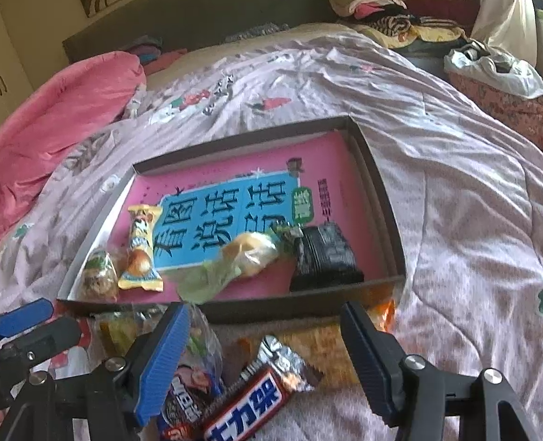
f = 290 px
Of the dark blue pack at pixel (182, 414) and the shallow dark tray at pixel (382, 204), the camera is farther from the shallow dark tray.
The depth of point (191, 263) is 25 centimeters.
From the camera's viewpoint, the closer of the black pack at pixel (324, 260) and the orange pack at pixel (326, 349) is the orange pack.
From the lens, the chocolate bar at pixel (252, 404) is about 13 centimeters away.
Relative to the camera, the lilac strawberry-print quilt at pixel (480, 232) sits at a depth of 20 centimeters.
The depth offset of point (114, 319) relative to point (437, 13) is -88 centimeters.
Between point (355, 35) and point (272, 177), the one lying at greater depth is point (355, 35).
